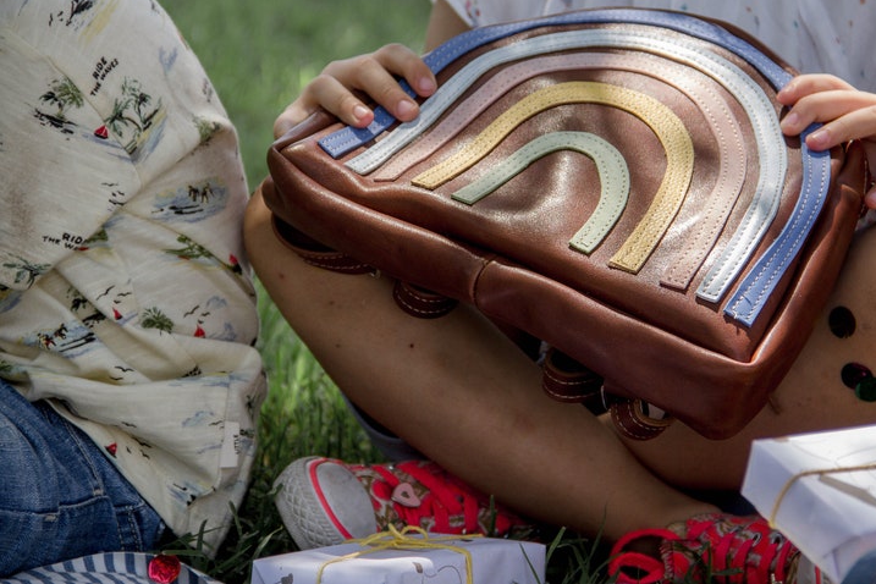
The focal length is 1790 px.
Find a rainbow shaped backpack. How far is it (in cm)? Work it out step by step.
Pixel: (594, 209)
Edge pixels: (281, 141), (843, 258)
Span in pixels = √((843 − 281)² + (258 − 141)²) = 574 px
Actual span ≈ 29.2 cm
Distance from the camera = focal length × actual span ÷ span in pixels = 1790 × 29.2 ÷ 574 = 91.1 cm
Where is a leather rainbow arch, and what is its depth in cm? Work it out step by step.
Pixel: (612, 160)
Edge pixels: (323, 138), (825, 197)
Span in pixels = √((825 − 323)² + (197 − 138)²) = 505 px
Actual span ≈ 26.6 cm
Distance from the camera = focal length × actual span ÷ span in pixels = 1790 × 26.6 ÷ 505 = 94.3 cm
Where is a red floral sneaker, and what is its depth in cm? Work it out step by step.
Pixel: (381, 502)
Edge pixels: (276, 495), (530, 527)
Span in pixels = √((530 − 276)² + (527 − 495)²) = 256 px
Actual span ≈ 14.0 cm
Distance from the camera = focal length × actual span ÷ span in pixels = 1790 × 14.0 ÷ 256 = 97.9 cm
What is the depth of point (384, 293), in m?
1.003
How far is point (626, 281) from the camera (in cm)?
87.0
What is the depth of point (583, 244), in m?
0.886
